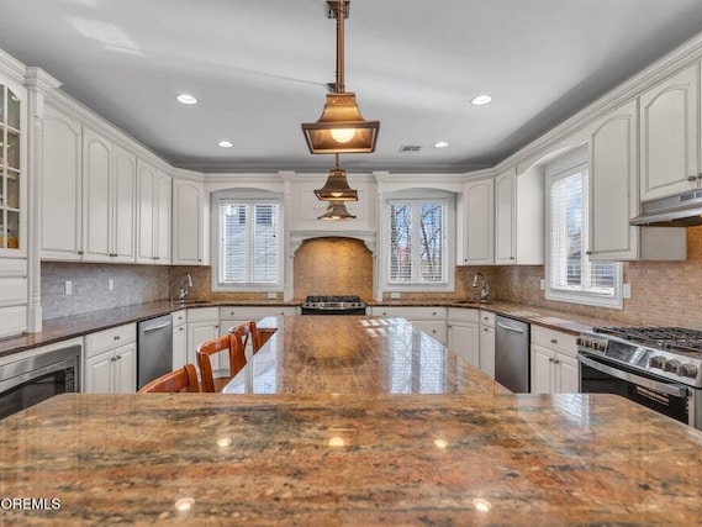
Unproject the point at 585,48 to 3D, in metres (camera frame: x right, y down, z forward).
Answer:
(1.36, -1.25, 2.30)

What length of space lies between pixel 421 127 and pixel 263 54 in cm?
168

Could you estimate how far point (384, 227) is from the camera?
4.65m

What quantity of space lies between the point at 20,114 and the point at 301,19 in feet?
5.69

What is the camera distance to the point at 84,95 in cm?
277

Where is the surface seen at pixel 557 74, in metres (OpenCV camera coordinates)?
(1.35, -1.24, 2.59)

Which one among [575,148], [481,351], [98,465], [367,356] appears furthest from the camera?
[481,351]

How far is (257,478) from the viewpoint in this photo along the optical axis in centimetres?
49

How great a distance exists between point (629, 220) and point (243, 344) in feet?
8.14

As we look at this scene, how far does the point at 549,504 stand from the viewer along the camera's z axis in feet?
1.48

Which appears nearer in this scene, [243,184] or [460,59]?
[460,59]

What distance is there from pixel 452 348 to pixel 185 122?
3.50 metres

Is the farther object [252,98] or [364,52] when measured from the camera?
[252,98]

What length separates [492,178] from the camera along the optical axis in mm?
4342

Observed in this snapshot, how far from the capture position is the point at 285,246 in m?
4.51

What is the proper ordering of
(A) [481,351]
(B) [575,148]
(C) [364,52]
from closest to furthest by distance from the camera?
(C) [364,52]
(B) [575,148]
(A) [481,351]

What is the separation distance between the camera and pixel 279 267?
4604 millimetres

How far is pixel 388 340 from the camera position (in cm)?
202

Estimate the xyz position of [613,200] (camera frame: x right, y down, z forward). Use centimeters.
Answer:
(175, -42, 265)

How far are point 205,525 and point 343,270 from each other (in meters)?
4.50

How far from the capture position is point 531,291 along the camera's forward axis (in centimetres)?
423

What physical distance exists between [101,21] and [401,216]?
3.50 meters

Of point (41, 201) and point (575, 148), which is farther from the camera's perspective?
point (575, 148)
